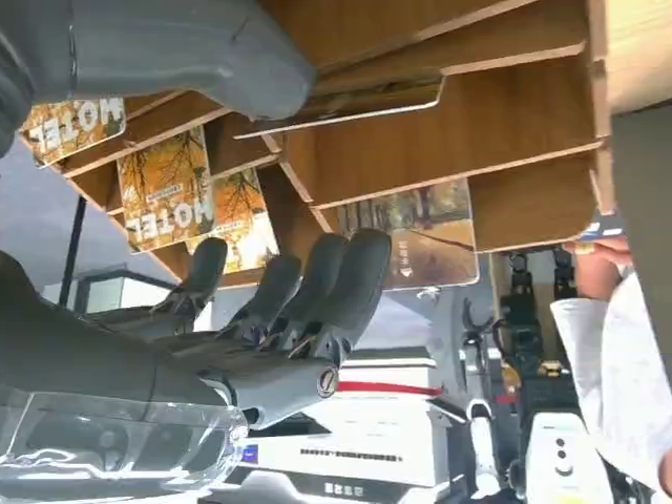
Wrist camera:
camera-to-pixel x=357, y=104 distance:
5.1 in
camera-to-pixel x=60, y=117 distance:
6.3 in
camera-to-pixel x=653, y=226 distance:
10.5 in
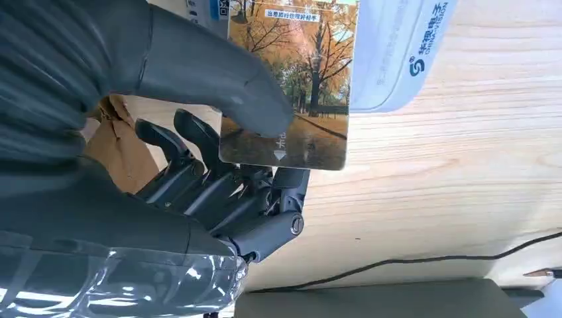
camera-to-pixel x=366, y=288 distance:
15.2 in
camera-to-pixel x=519, y=15 distance:
6.0 in
camera-to-pixel x=517, y=213 distance:
11.6 in
